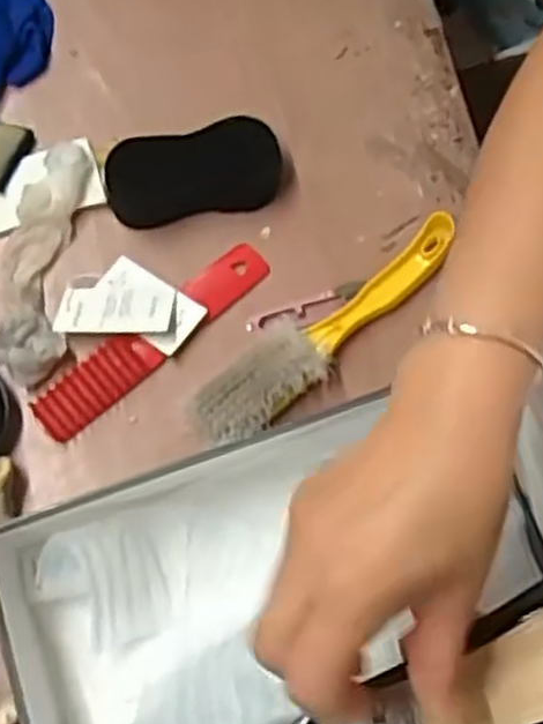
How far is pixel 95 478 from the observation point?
596mm

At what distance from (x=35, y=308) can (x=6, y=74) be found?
0.184 m

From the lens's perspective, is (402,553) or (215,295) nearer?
(402,553)

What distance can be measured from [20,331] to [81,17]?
0.267m

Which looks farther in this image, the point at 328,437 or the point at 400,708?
the point at 328,437

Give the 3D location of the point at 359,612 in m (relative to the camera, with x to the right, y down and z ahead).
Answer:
(0.030, 0.085, 0.314)

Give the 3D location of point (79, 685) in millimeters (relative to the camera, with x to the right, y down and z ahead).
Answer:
(-116, 194, 564)

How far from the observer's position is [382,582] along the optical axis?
0.316 metres

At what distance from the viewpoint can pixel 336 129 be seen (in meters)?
0.681

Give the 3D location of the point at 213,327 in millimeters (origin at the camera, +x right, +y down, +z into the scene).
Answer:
(-41, -25, 629)

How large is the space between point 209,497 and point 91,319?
0.484 ft

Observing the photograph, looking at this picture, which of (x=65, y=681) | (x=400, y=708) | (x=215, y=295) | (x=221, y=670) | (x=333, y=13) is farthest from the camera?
(x=333, y=13)

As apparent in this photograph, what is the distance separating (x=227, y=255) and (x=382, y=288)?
0.115 m

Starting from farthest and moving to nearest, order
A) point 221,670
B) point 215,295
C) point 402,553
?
1. point 215,295
2. point 221,670
3. point 402,553

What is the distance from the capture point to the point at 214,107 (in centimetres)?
69.0

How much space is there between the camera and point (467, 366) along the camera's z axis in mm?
336

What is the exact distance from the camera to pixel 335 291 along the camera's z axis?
2.099 ft

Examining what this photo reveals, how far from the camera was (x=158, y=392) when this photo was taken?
0.616m

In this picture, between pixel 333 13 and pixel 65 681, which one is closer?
pixel 65 681

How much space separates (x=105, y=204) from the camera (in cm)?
65.3

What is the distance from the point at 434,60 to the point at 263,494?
363 mm

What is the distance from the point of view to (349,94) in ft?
2.241

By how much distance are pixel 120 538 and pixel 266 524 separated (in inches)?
4.06
